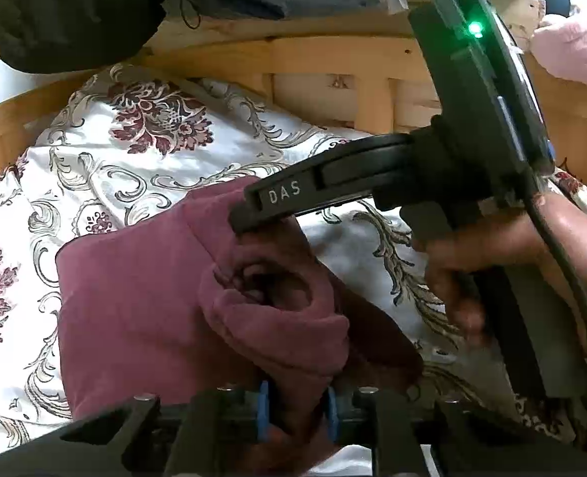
<question>What depth would a depth sensor at the camera report for the floral bedspread at pixel (91, 178)? Reply in plain English.</question>
<answer>The z-distance from the camera to the floral bedspread at pixel (91, 178) is 40cm.</answer>
<question>Is pixel (465, 267) set back farther from the camera than the wooden bed rail at pixel (319, 52)? Reply YES or NO.</question>
<answer>NO</answer>
<question>Is it pixel (84, 60) or pixel (468, 13) that's farther from the camera? Reply in plain English.</question>
<answer>Given pixel (84, 60) and pixel (468, 13), the farther one from the lens is pixel (84, 60).</answer>
<question>Which lies at the greater depth: pixel (304, 31) or pixel (316, 276)? Reply in plain English.</question>
<answer>Out of pixel (304, 31) and pixel (316, 276), the one further from the camera is pixel (304, 31).</answer>
<question>From where this photo was taken, how far away is pixel (475, 390)? Reply in plain English.</question>
<answer>The z-distance from the camera to pixel (475, 390) is 20cm.</answer>
<question>how far away is pixel (473, 119) from the camera in this shot
Reply in plain English.</question>
<answer>The camera is separated from pixel (473, 119) by 11cm.</answer>
